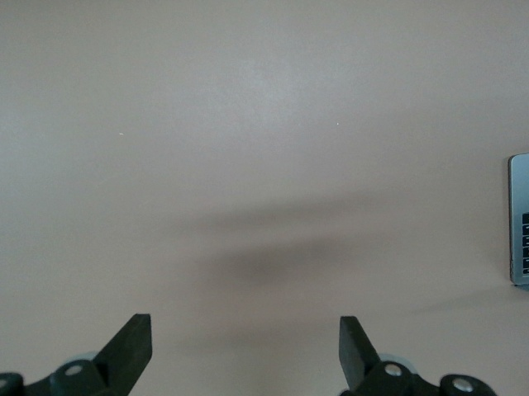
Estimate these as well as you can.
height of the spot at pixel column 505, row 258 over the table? Its height is 0.000 metres.
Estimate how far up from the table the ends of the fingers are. I'd estimate 0.342 metres.
